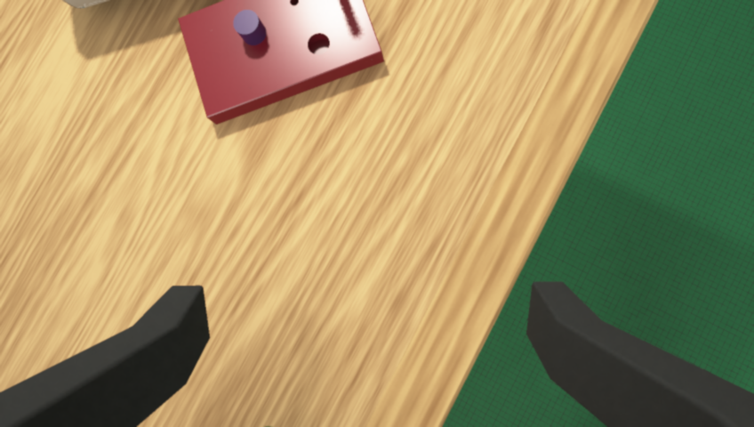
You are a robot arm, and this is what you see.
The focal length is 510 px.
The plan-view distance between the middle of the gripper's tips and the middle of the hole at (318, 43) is 139 mm.
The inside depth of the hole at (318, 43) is 7 mm.
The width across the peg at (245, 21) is 14 mm.
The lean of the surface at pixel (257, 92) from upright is 89°.
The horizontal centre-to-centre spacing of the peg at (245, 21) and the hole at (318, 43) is 36 mm.
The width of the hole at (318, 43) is 12 mm.
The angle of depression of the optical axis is 80°.
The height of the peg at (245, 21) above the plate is 12 mm.
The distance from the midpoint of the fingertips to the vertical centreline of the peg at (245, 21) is 161 mm.
